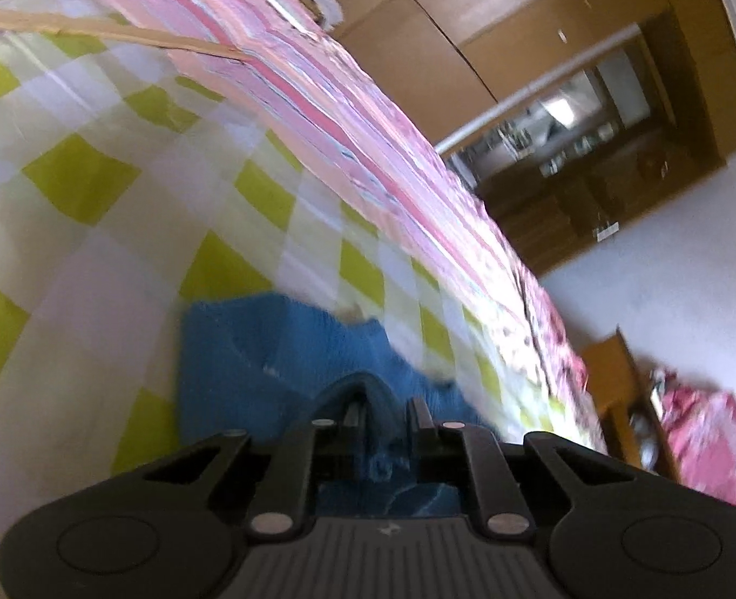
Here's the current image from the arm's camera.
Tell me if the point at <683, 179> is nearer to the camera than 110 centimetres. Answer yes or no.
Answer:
No
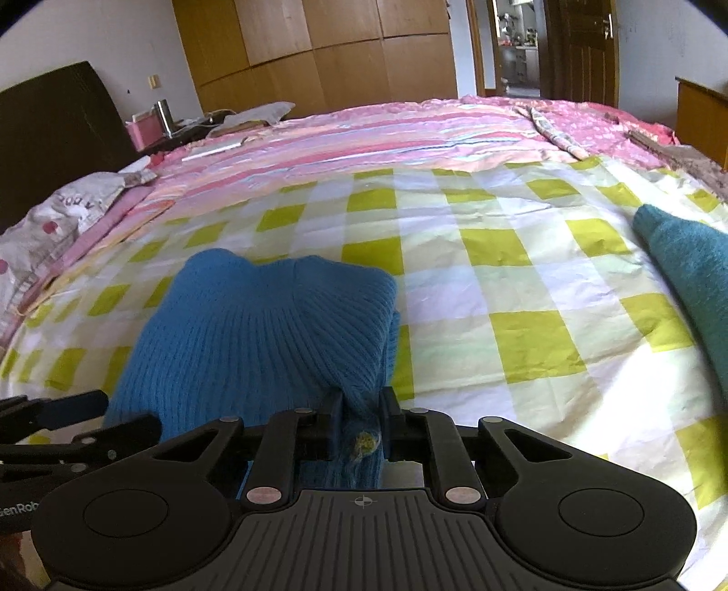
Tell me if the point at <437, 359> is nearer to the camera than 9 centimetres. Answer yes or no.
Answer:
No
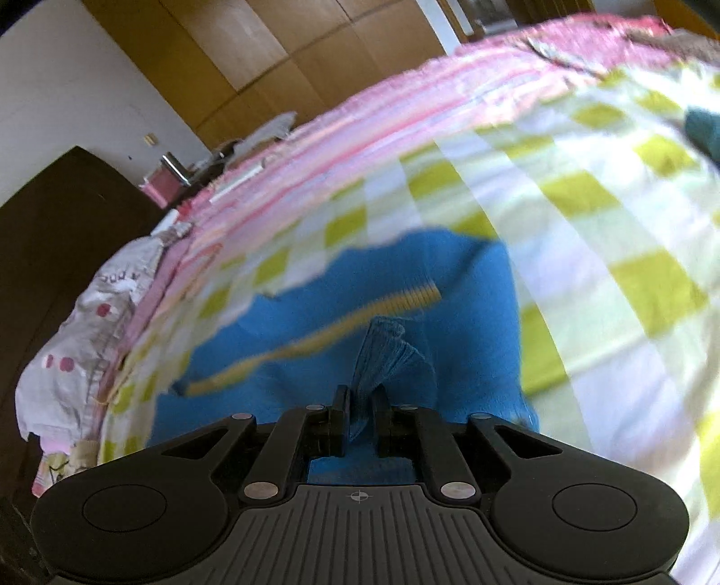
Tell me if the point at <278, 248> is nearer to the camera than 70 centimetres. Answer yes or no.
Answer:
Yes
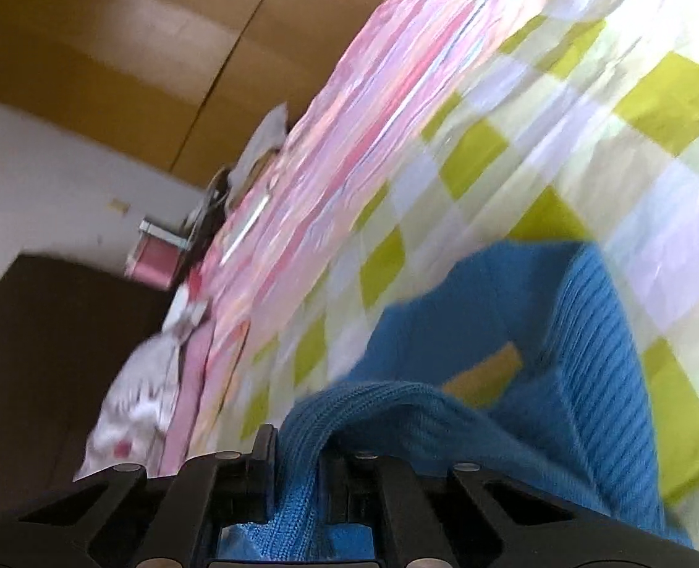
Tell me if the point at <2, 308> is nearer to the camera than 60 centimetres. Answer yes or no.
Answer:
No
